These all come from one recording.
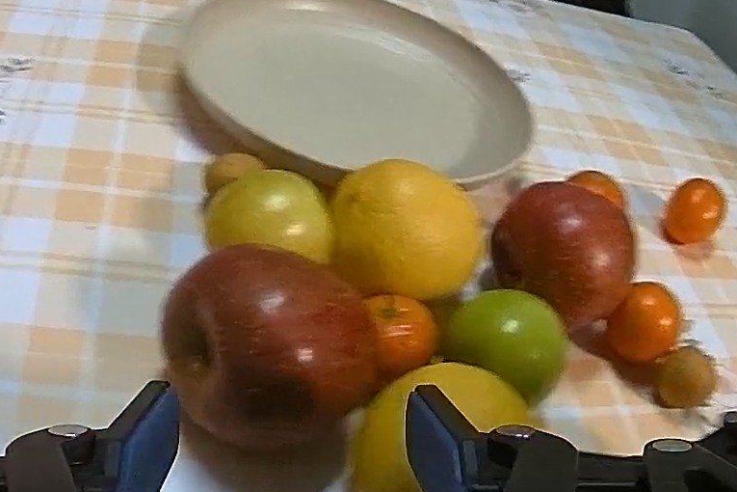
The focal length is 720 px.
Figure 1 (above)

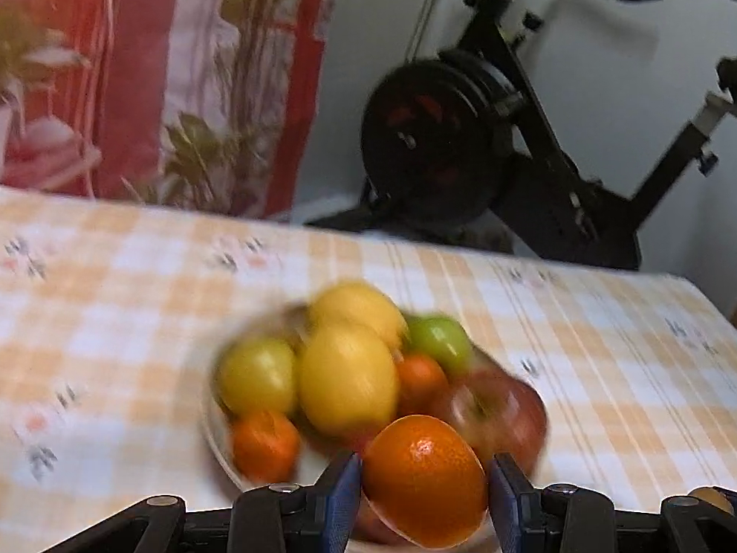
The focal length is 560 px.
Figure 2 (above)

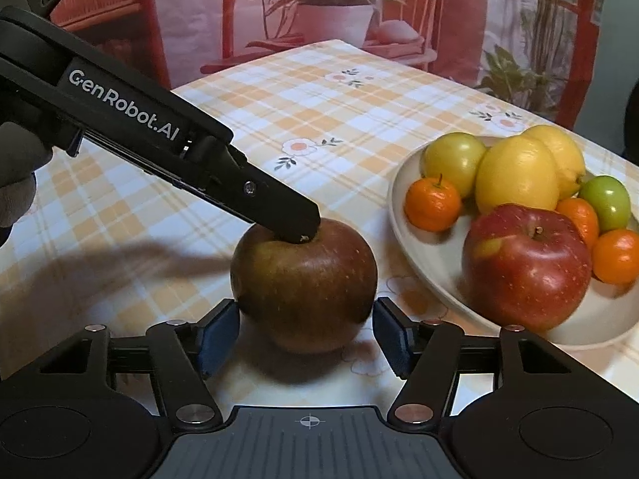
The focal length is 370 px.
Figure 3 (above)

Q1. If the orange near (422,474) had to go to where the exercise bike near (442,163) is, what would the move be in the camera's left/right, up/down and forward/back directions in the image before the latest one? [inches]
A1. Right: 2.2 inches, up: 18.8 inches, forward: 49.4 inches

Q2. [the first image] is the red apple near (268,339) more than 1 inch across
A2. Yes

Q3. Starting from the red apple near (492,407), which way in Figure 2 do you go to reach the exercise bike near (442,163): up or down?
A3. Up

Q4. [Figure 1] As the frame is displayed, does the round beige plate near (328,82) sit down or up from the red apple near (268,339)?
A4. Up

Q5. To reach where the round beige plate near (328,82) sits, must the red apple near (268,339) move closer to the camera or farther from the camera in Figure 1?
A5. Farther

